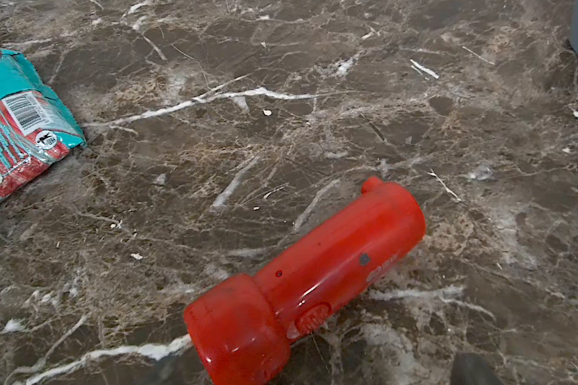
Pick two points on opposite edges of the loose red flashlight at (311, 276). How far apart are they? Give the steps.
True size ≈ 11.8 cm
Edges: (203, 364), (411, 195)
Size in the image = √((411 - 203)² + (364 - 195)²) = 268 px
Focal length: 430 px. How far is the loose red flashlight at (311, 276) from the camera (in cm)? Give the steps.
Depth = focal length × true size / size in the image = 430 × 11.8 / 268 = 18.9 cm
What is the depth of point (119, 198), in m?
0.274
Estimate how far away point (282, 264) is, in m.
0.197
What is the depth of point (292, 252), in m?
0.202
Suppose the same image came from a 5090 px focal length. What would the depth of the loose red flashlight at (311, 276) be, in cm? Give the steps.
Depth = focal length × true size / size in the image = 5090 × 11.8 / 268 = 224.1 cm
